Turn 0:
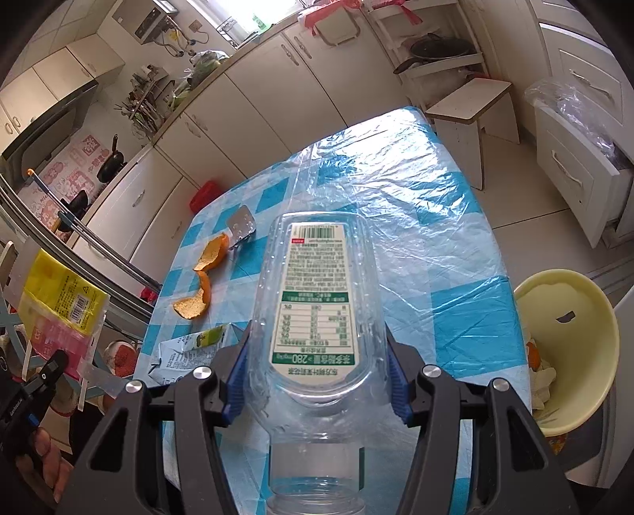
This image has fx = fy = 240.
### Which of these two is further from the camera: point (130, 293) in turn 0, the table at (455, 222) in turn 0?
Point (130, 293) in turn 0 sits farther back.

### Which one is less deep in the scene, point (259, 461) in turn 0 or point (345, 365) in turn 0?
point (345, 365) in turn 0

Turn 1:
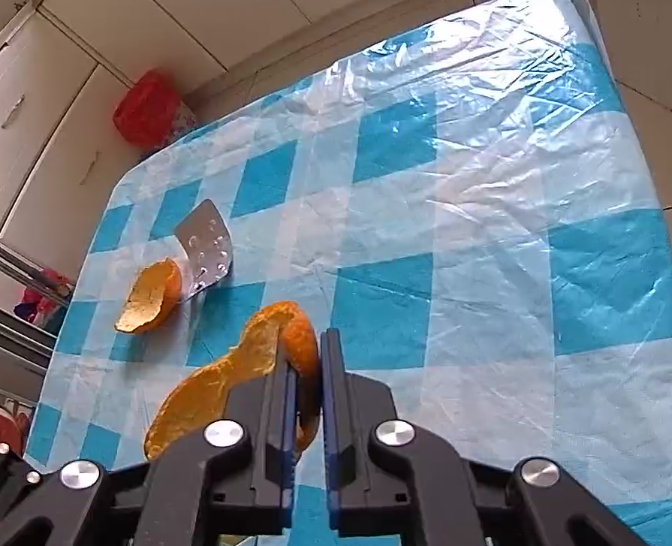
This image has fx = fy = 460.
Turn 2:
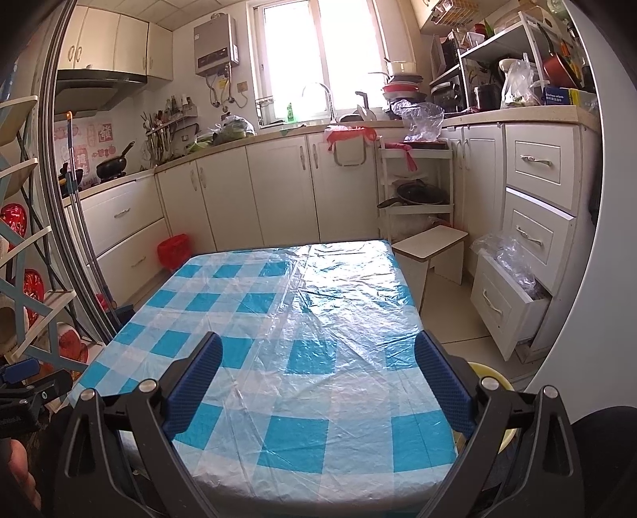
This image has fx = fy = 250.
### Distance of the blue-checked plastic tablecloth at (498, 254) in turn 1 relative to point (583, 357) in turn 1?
It's about 0.061 m.

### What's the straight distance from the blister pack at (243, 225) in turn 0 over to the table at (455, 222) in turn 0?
Around 0.277 m, point to point.

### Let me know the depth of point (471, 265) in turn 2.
That's 0.955 m.

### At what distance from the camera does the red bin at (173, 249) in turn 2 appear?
Approximately 1.399 m.

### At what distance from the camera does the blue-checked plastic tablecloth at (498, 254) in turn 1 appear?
Roughly 0.194 m.

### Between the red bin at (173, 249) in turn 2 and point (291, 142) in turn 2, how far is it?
Straight line: 0.996 m.

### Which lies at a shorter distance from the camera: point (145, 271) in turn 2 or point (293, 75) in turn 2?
The closer one is point (145, 271) in turn 2.

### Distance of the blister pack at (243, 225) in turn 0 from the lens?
It's about 0.338 m away.

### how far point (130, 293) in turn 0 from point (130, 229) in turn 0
Estimated: 0.685 m.

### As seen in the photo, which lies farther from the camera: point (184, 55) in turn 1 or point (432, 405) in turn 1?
Point (184, 55) in turn 1 lies farther out.

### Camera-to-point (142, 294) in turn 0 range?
Approximately 1.033 m.

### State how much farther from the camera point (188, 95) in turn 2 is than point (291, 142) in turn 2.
It's 0.261 m deeper.

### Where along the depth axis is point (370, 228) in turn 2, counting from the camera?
Approximately 1.428 m.

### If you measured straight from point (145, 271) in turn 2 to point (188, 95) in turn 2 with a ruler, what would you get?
I get 1.525 m.

